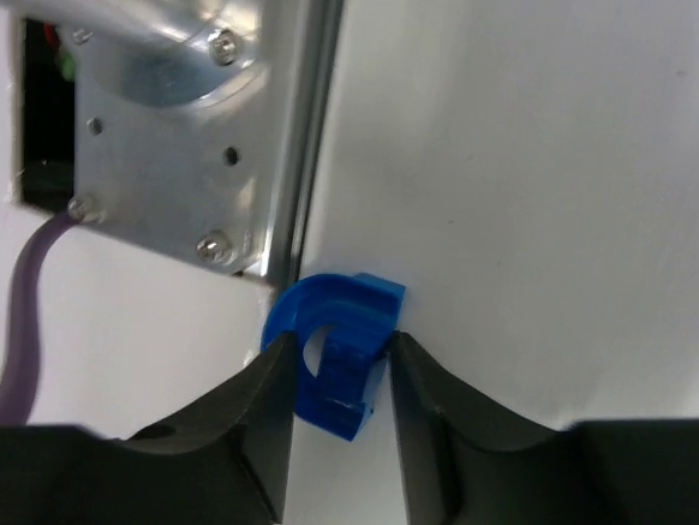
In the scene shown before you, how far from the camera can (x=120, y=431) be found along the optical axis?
0.20 metres

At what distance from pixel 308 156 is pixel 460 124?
49 mm

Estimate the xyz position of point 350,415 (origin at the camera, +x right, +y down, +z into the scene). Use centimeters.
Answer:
(0.0, 4.7, 14.5)

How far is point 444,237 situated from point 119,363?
145mm

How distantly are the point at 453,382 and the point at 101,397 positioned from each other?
0.559 ft

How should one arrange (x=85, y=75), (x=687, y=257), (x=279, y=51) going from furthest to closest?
(x=85, y=75)
(x=279, y=51)
(x=687, y=257)

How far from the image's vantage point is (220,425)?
0.08m

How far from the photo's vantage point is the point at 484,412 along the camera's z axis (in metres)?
0.08

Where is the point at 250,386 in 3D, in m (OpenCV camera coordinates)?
(-0.020, 0.025, 0.096)

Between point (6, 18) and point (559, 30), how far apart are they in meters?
0.20

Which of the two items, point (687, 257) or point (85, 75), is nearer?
point (687, 257)

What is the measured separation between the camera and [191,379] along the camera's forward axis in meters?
0.18

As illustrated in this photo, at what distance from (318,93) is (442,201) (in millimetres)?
51

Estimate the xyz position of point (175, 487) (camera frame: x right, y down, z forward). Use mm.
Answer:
(-18, 23, 47)

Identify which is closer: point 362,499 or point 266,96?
point 266,96

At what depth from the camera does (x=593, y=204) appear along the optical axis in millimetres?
122

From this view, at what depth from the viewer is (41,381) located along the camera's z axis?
0.715ft

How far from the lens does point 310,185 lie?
0.15 m

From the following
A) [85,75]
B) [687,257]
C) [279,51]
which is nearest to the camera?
[687,257]

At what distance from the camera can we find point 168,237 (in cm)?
16.2

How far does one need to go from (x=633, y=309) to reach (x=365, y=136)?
8.8 centimetres

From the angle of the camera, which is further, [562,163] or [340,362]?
[340,362]

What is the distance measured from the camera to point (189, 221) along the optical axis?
0.518 feet
